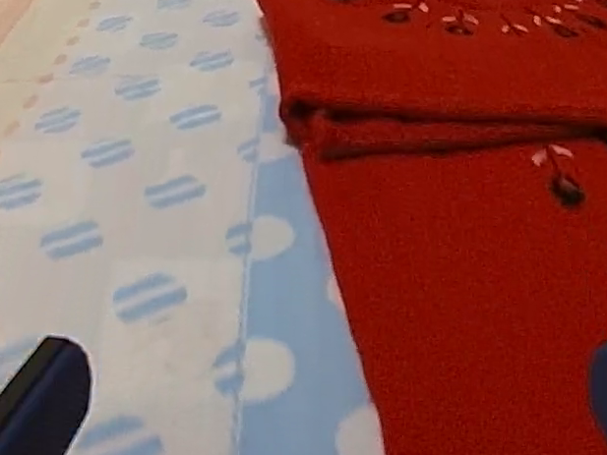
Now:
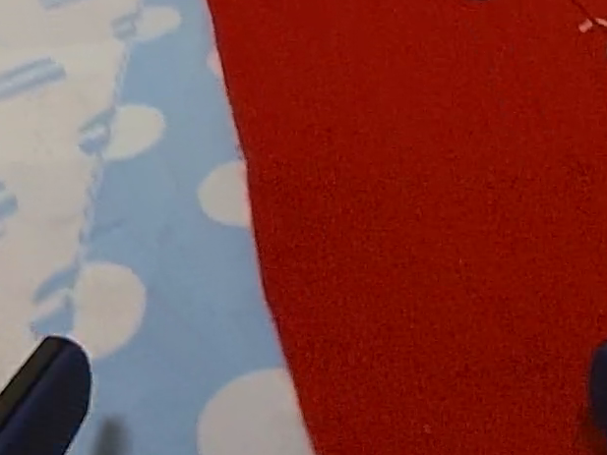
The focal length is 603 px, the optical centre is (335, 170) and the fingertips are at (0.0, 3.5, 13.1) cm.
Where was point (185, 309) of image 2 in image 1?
out of view
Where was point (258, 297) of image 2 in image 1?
out of view
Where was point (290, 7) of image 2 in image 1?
[400, 226]
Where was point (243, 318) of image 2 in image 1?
out of view
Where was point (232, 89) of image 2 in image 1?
[354, 325]
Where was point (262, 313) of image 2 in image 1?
out of view
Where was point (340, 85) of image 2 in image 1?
[456, 325]
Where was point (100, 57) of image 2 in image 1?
[220, 277]
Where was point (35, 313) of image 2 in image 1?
out of view
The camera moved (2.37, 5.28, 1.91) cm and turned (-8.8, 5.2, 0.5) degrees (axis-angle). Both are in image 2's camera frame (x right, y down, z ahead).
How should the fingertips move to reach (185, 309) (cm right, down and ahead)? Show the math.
In image 1: out of view, so can't triangulate
Estimated depth ≈ 14.4 cm
Right of the camera ≈ -3.7 cm
Down from the camera ≈ 3.5 cm
From the fingertips = (right, down, depth) - fingertips = (-3.7, 3.5, 14.4) - (0.0, 3.5, 13.1) = (-3.7, 0.0, 1.3) cm
Between the fingers? maybe
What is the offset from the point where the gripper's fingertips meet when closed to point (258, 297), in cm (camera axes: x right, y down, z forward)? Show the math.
In image 1: out of view, so can't triangulate
Estimated depth ≈ 14.7 cm
Right of the camera = (x - centre x) * depth / focal length = (258 - 335) * 14.7 / 603 = -1.9 cm
Down from the camera = (y - centre y) * depth / focal length = (297 - 170) * 14.7 / 603 = 3.1 cm
From the fingertips = (right, down, depth) - fingertips = (-1.9, 3.1, 14.7) - (0.0, 3.5, 13.1) = (-1.9, -0.4, 1.6) cm
Between the fingers? no
